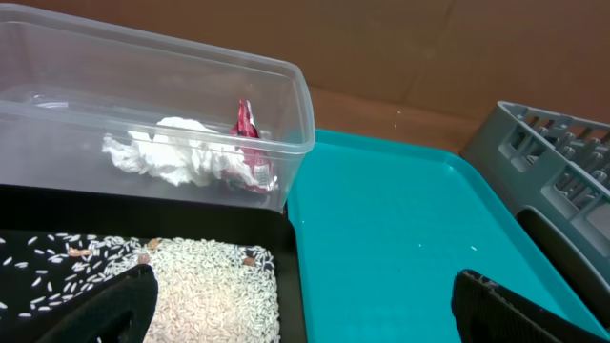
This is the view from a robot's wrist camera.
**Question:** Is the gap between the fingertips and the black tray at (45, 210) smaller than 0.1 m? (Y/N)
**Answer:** N

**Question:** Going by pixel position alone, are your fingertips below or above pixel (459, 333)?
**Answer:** above

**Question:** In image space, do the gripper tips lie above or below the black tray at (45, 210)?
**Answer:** below

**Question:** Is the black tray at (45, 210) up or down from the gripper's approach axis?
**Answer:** down

